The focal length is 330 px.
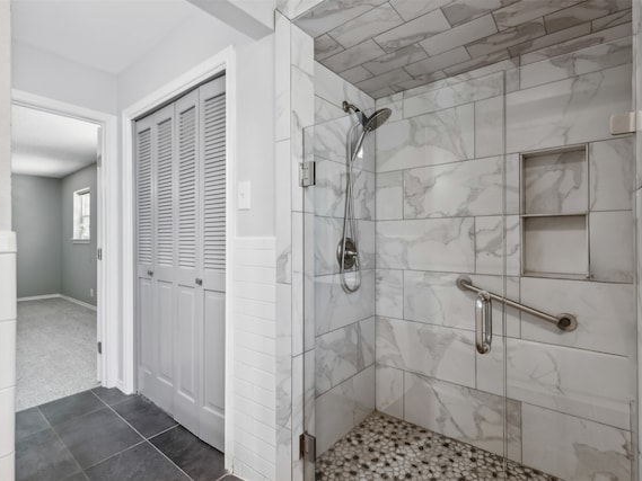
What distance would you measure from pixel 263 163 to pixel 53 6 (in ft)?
5.35

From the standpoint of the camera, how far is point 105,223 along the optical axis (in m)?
2.53

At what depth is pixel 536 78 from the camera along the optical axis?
1478mm

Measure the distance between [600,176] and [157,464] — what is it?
2.43 metres

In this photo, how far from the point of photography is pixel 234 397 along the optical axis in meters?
1.68

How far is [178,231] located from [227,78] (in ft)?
3.29

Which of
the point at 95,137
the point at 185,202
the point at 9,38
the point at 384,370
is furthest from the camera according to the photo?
the point at 95,137

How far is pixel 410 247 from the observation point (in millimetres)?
1531

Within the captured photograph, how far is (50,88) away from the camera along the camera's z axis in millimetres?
2297

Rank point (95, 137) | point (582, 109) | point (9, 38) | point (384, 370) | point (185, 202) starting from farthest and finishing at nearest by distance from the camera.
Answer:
point (95, 137) > point (185, 202) > point (384, 370) > point (582, 109) > point (9, 38)

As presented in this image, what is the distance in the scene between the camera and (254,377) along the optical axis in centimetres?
158

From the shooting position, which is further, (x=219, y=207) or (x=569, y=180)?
(x=219, y=207)

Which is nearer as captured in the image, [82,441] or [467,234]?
[467,234]

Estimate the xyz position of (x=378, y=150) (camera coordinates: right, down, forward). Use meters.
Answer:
(0.27, -0.41, 1.49)

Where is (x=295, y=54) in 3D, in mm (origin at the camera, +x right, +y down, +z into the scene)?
(-112, -814, 1427)

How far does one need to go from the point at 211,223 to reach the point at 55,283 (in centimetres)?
695

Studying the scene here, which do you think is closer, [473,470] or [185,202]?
[473,470]

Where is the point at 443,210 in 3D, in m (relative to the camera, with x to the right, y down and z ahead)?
(0.54, -0.13, 1.43)

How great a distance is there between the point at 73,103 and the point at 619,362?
3.45 meters

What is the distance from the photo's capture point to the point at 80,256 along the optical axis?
6.21m

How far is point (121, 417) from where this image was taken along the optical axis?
2168mm

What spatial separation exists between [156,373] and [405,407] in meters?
1.73

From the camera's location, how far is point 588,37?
1.44 metres
